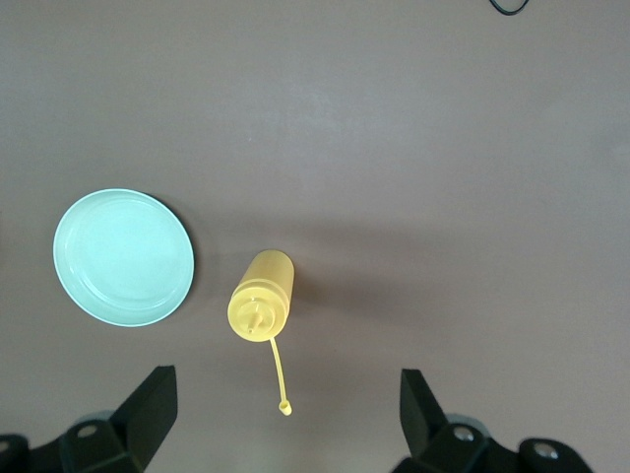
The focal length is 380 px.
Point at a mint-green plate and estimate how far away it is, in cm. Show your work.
Position in the image: (121, 246)
Opposite edges: (53, 258), (193, 258)
Size in pixels = 193 - 53 = 140 px
Physical size: about 19.9 cm
Depth = focal length * physical size / size in pixels = 380 * 19.9 / 140 = 54.0 cm
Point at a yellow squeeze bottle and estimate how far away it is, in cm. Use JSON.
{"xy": [259, 305], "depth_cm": 38.7}
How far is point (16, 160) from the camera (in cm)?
53.1
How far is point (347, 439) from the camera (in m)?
0.605
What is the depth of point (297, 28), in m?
0.490
